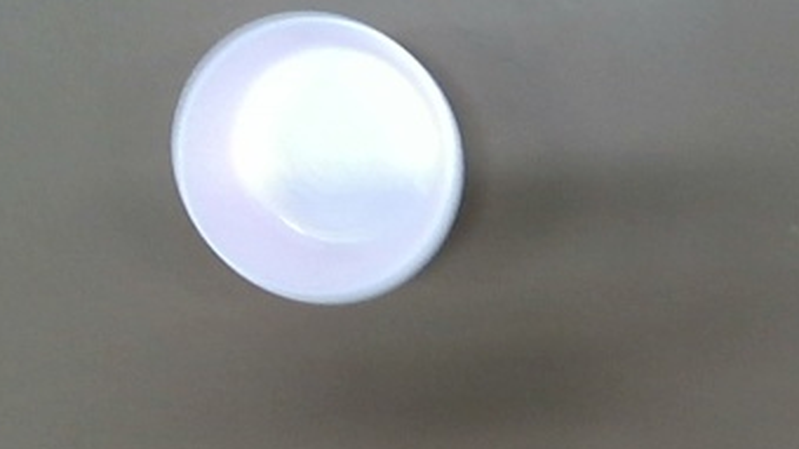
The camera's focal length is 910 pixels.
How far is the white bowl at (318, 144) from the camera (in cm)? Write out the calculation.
Physical size ≈ 13.0 cm
Edges: (211, 51), (424, 264)
Size in pixels = √((424 − 211)² + (264 − 51)²) = 301 px
Distance = focal length × physical size / size in pixels = 910 × 13.0 / 301 = 39.3 cm
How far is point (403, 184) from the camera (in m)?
0.418
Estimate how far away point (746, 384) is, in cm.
44.0
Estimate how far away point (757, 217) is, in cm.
41.8
